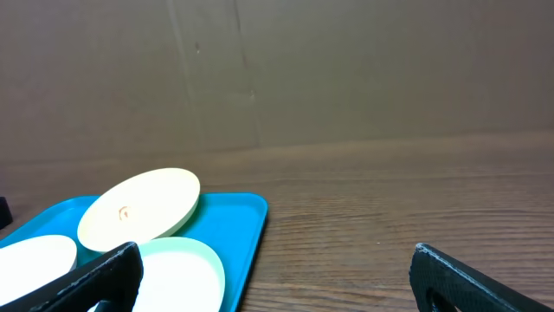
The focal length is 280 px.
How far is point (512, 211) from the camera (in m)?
0.349
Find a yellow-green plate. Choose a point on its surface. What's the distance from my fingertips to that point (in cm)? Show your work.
Where the fingertips would meet: at (273, 258), depth ≈ 9.5 cm
Yellow-green plate: at (142, 204), depth ≈ 47.3 cm
Forward = object depth - fingertip depth = 47.3 - 9.5 = 37.8 cm
Right of the fingertips ≈ -22.3 cm
Down from the fingertips ≈ 4.8 cm
Total distance = √(forward² + right² + down²) = √(37.8² + (-22.3)² + 4.8²) = 44.1 cm
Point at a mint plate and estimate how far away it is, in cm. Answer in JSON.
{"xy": [177, 269], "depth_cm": 33.8}
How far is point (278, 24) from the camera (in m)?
0.539
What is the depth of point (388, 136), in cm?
58.8
